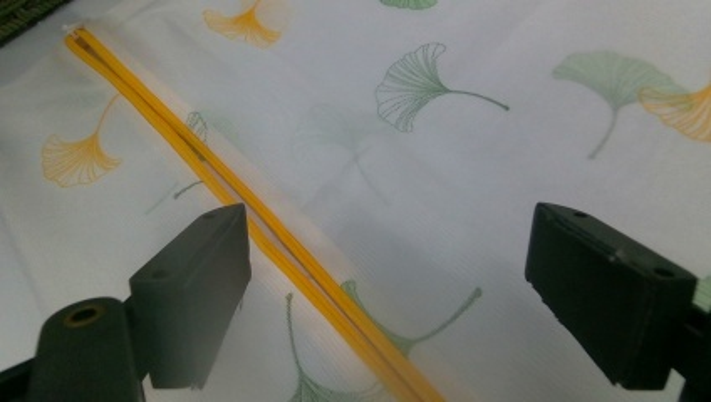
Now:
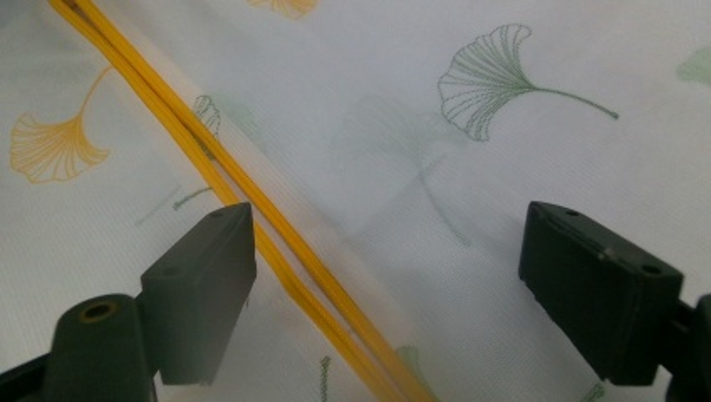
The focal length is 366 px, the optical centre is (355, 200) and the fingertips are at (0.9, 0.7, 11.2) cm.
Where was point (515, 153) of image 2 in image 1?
[432, 140]
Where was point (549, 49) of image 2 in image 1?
[459, 60]
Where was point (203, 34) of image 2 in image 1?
[192, 64]
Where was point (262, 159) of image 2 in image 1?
[240, 157]
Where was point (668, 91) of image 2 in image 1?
[546, 88]
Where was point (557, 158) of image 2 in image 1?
[463, 141]
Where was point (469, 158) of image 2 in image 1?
[396, 145]
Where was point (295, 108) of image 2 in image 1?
[265, 116]
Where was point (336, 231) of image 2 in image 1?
[294, 203]
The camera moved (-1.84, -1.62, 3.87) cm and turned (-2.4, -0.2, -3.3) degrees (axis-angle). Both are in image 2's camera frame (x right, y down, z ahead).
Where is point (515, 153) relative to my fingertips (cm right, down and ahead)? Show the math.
Same point in image 1: (432, 140)
Lens distortion: small
With the camera's turn undone = (432, 140) rotated by (2.4, 0.2, 3.3) degrees = (438, 129)
Parallax in x = 438 - 515 = -77 px
Pixels from centre = 438 - 355 = 83 px
Depth = (focal length * move right - pixels from centre * move ahead) / parallax = (366 * (-1.84) - 83 * 3.87) / (-77) = (-673.44 - 321.21) / (-77) = -994.65 / (-77) = 12.9 cm
Right of the camera = (x - centre x) * depth / focal length = (515 - 355) * 12.9 / 366 = 5.6 cm
Down from the camera = (y - centre y) * depth / focal length = (153 - 200) * 12.9 / 366 = -1.7 cm
From the fingertips = (right, down, depth) - fingertips = (5.6, -1.7, 12.9) - (0.9, 0.7, 11.2) = (4.7, -2.4, 1.7) cm
Would closing now pinch that exact spot? no
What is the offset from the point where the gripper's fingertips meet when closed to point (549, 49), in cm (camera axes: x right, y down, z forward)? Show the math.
Same point in image 1: (459, 60)
Lens distortion: small
With the camera's turn undone = (459, 60) rotated by (2.4, 0.2, 3.3) degrees = (471, 48)
Parallax in x = 471 - 549 = -78 px
Pixels from centre = 471 - 355 = 116 px
Depth = (focal length * move right - pixels from centre * move ahead) / parallax = (366 * (-1.84) - 116 * 3.87) / (-78) = (-673.44 - 448.92) / (-78) = -1122.36 / (-78) = 14.4 cm
Right of the camera = (x - centre x) * depth / focal length = (549 - 355) * 14.4 / 366 = 7.6 cm
Down from the camera = (y - centre y) * depth / focal length = (49 - 200) * 14.4 / 366 = -5.9 cm
From the fingertips = (right, down, depth) - fingertips = (7.6, -5.9, 14.4) - (0.9, 0.7, 11.2) = (6.7, -6.6, 3.2) cm
Would closing now pinch that exact spot? no
